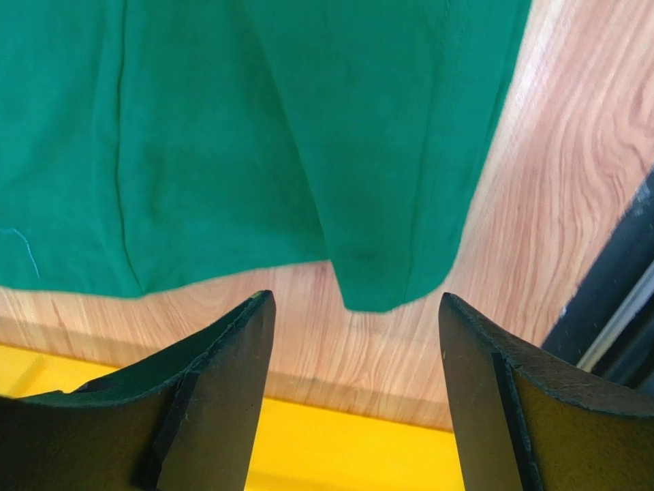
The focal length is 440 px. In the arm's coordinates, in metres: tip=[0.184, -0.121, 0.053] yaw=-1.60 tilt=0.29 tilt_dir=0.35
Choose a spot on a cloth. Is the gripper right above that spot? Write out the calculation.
Cloth: at (172, 144)
Going straight down, the gripper lands at: (369, 233)
Error right in the image ~ -0.075 m
Error up in the image ~ 0.038 m
Image right, in the arm's axes = (cos(yaw), sin(yaw)) = (cos(-1.60), sin(-1.60)) = (-0.029, -1.000)
Image up, in the arm's axes = (-sin(yaw), cos(yaw)) = (1.000, -0.029)
Move = error right * image right + error up * image up = -0.075 * (-0.029, -1.000) + 0.038 * (1.000, -0.029) = (0.040, 0.074) m
Target = tip + move = (0.184, -0.121) + (0.040, 0.074) = (0.224, -0.047) m
Length of the move = sqrt(0.040**2 + 0.074**2) = 0.084 m
Lined up (within 0.02 m)? 0.084 >= 0.02, so no
